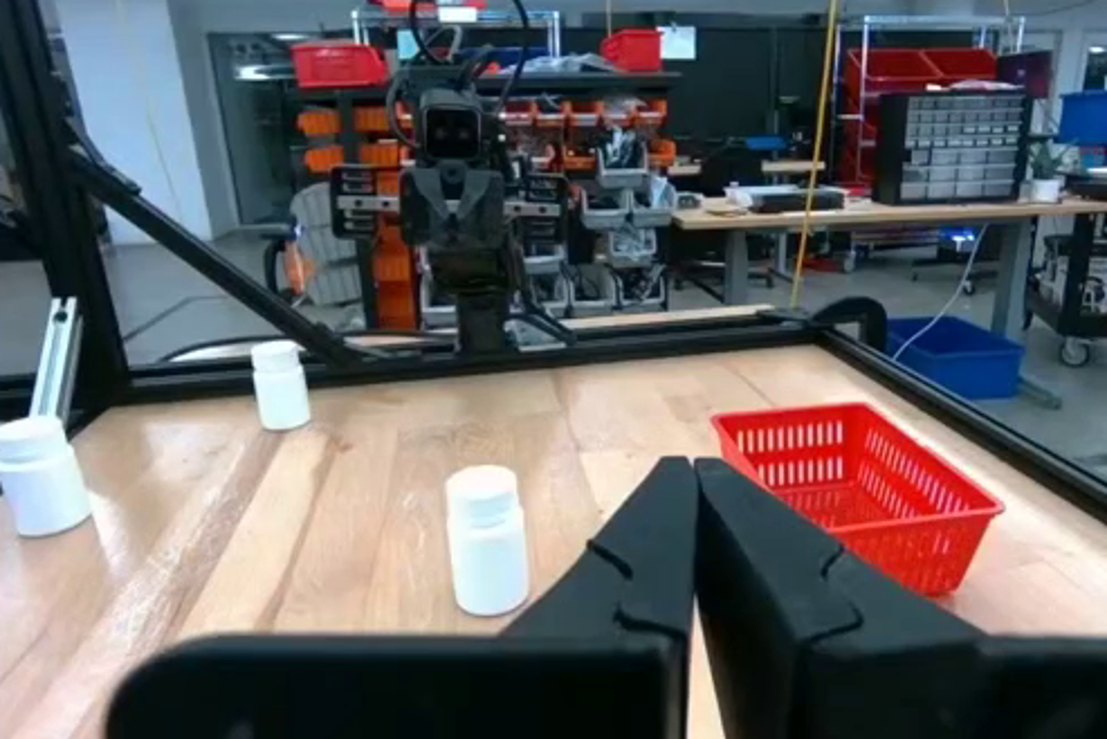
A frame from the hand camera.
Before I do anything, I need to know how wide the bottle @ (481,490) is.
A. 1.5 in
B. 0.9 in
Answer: A. 1.5 in
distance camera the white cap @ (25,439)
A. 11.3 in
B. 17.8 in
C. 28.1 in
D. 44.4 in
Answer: B. 17.8 in
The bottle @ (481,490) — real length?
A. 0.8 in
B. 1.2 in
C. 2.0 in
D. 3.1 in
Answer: D. 3.1 in
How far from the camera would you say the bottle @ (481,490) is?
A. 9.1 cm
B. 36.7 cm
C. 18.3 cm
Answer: B. 36.7 cm
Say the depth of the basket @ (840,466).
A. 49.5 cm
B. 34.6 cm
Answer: A. 49.5 cm
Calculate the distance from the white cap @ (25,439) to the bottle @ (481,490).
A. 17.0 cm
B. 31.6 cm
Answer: B. 31.6 cm
